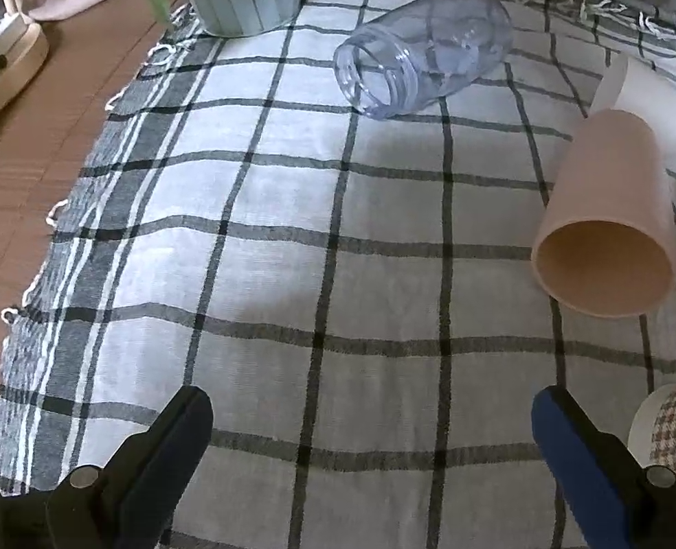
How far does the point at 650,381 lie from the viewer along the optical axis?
17.8 centimetres

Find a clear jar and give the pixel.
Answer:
(424, 55)

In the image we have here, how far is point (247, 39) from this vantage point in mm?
320

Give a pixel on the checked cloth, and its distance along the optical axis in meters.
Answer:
(274, 289), 0.210 meters

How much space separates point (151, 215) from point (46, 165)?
0.138m

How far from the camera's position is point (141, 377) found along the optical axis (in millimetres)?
190

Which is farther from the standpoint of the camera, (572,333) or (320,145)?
(320,145)

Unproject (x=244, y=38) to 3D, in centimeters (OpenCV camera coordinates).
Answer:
(-8.6, -20.5, 32.1)

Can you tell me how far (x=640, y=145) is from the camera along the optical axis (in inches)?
6.89

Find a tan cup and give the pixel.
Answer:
[611,220]

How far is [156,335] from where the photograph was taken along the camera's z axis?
200 millimetres

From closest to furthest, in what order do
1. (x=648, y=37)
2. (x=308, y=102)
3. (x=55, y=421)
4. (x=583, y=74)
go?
(x=55, y=421), (x=308, y=102), (x=583, y=74), (x=648, y=37)

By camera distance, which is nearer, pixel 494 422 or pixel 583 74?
pixel 494 422

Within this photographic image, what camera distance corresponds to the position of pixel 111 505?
62 millimetres

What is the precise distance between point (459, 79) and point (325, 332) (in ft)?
0.602

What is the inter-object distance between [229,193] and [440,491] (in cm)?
19.4

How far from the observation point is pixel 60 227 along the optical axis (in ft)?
0.776

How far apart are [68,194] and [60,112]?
11.9 centimetres

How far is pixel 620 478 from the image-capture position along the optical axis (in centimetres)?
6.1

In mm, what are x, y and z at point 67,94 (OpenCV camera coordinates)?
(-261, -169, 314)
